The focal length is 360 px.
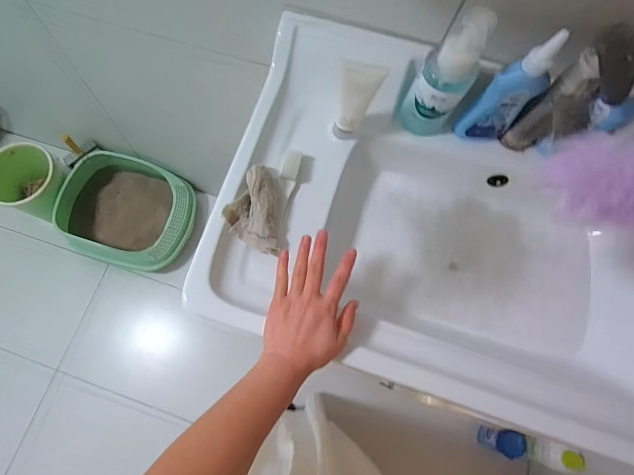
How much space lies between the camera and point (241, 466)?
0.325 m

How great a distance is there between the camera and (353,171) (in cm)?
58.5

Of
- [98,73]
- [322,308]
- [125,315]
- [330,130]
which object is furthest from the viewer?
[125,315]

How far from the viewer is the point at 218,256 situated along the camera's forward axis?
472 mm

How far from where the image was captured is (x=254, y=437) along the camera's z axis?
1.118 feet

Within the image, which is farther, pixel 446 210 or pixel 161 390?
pixel 161 390

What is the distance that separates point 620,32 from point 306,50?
1.204 ft

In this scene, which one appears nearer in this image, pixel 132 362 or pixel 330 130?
pixel 330 130

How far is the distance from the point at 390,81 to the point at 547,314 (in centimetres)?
44.1

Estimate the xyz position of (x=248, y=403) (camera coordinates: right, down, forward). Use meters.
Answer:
(-0.069, 0.165, 0.349)

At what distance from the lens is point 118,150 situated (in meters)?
1.179

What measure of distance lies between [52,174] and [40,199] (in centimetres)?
9.5

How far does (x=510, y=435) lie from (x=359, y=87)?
3.994 ft

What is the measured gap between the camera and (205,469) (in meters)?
0.292

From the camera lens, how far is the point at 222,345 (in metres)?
1.488

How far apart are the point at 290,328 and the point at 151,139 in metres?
1.092

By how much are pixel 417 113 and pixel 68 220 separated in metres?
1.169

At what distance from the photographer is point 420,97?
1.697 feet

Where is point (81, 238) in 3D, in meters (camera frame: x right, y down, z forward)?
(-0.826, 0.005, 1.168)

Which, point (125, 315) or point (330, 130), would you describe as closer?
point (330, 130)

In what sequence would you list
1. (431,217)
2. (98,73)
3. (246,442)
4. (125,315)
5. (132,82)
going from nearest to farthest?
(246,442) → (431,217) → (98,73) → (132,82) → (125,315)

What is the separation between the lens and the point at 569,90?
471 millimetres

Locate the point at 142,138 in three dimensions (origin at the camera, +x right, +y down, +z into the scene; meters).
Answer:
(-0.614, -0.350, 1.196)
